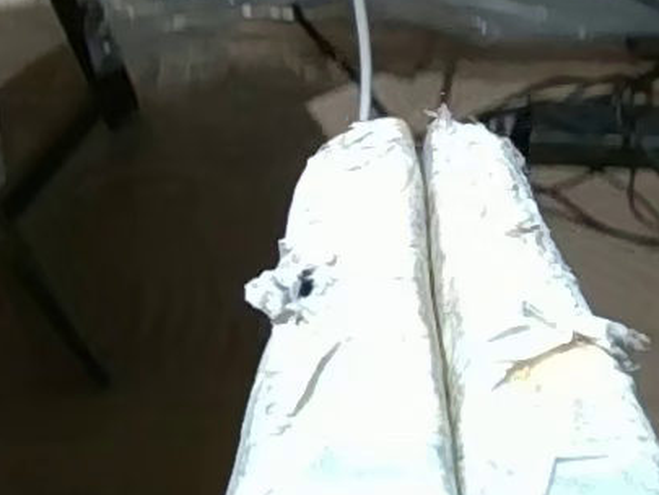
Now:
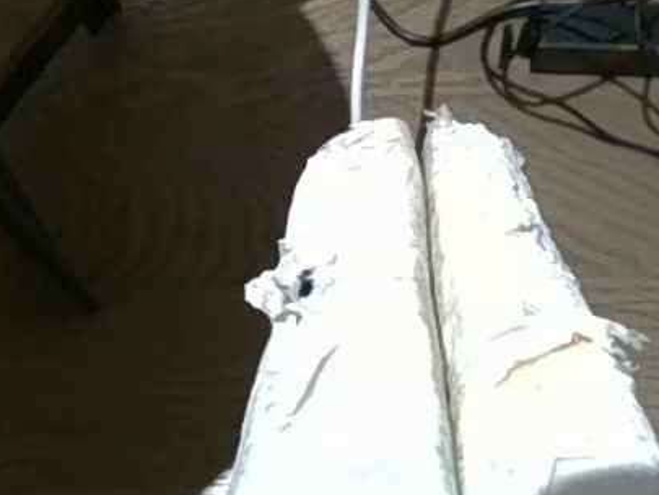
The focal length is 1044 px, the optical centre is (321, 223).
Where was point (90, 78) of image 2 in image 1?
[109, 170]
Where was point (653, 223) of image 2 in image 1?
[641, 305]
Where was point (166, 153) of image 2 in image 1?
[179, 239]
